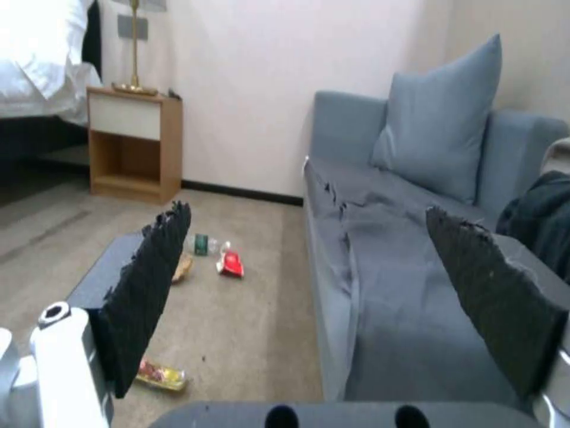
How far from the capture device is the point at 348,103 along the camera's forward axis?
1697 millimetres

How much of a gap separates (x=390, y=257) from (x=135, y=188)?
1496 millimetres

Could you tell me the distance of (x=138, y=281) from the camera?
78 millimetres

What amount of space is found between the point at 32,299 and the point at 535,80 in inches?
73.08

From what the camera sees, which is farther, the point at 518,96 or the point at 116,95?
the point at 116,95

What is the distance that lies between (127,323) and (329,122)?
5.671 feet

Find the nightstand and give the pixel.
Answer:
(133, 143)

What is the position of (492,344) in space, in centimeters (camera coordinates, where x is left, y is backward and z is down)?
(-6.5, -9.0, 3.0)

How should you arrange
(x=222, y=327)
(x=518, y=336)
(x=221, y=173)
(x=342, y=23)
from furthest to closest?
(x=221, y=173) > (x=342, y=23) > (x=222, y=327) > (x=518, y=336)

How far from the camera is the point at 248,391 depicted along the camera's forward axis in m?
0.716

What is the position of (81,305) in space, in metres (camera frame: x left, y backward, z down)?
(0.047, -0.066, 0.015)

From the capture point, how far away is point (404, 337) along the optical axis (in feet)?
1.415

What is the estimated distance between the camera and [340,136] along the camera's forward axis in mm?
1719

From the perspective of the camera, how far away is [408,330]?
0.435 meters

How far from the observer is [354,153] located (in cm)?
172.0

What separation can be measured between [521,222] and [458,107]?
0.741 meters

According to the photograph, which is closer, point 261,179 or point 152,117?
point 152,117

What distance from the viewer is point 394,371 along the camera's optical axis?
0.431m
